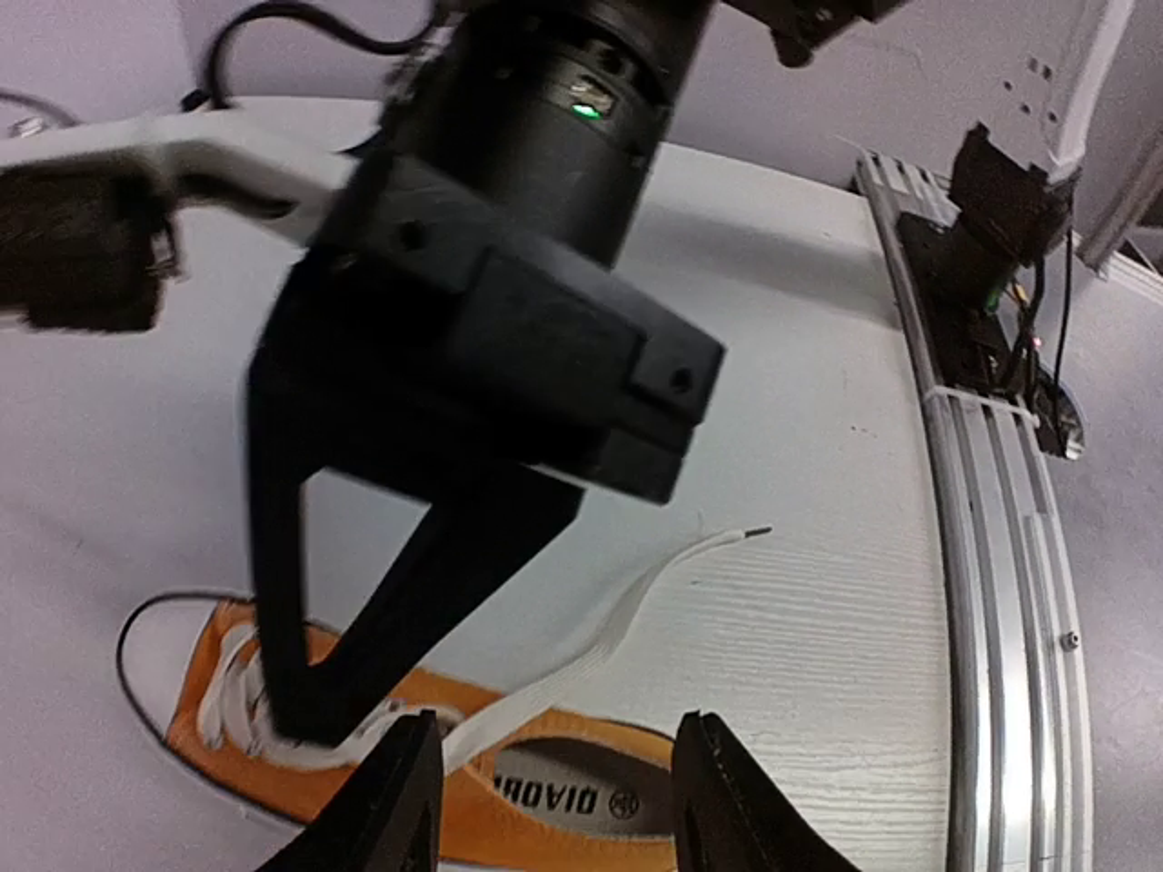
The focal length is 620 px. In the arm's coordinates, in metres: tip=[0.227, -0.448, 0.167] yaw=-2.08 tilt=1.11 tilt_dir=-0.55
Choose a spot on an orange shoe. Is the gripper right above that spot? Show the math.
Orange shoe: at (571, 794)
Where the gripper would land: (533, 794)
Offset right in the picture ≈ 0.014 m
Offset up in the picture ≈ 0.001 m
Picture right, in the arm's axes = (cos(yaw), sin(yaw)) = (cos(-2.08), sin(-2.08)) = (-0.487, -0.873)
Picture up, in the arm's axes = (-sin(yaw), cos(yaw)) = (0.873, -0.487)
Move = offset right × picture right + offset up × picture up = 0.014 × (-0.487, -0.873) + 0.001 × (0.873, -0.487) = (-0.006, -0.013) m
Target = tip + move = (0.227, -0.448) + (-0.006, -0.013) = (0.221, -0.461) m
Distance to move = √((-0.006)² + (-0.013)²) = 0.014 m
Lined up (within 0.02 m)? 0.014 < 0.02, so yes
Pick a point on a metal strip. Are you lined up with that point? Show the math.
Metal strip: at (1023, 803)
Where the gripper would land: (533, 794)
Offset right in the picture ≈ 0.240 m
Offset up in the picture ≈ -0.036 m
Picture right, in the arm's axes = (cos(yaw), sin(yaw)) = (cos(-2.08), sin(-2.08)) = (-0.487, -0.873)
Picture up, in the arm's axes = (-sin(yaw), cos(yaw)) = (0.873, -0.487)
Move = offset right × picture right + offset up × picture up = 0.240 × (-0.487, -0.873) + (-0.036) × (0.873, -0.487) = (-0.148, -0.192) m
Target = tip + move = (0.227, -0.448) + (-0.148, -0.192) = (0.079, -0.640) m
Distance to move = √((-0.148)² + (-0.192)²) = 0.242 m
Lined up (within 0.02 m)? 0.242 ≥ 0.02, so no
